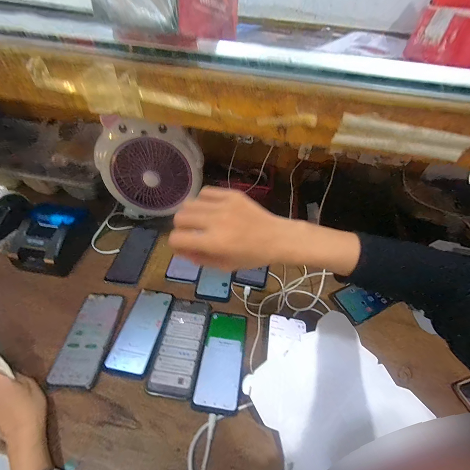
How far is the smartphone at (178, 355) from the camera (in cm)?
44.6
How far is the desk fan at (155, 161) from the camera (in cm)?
59.0
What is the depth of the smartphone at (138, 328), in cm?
46.5
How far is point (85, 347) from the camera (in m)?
0.440
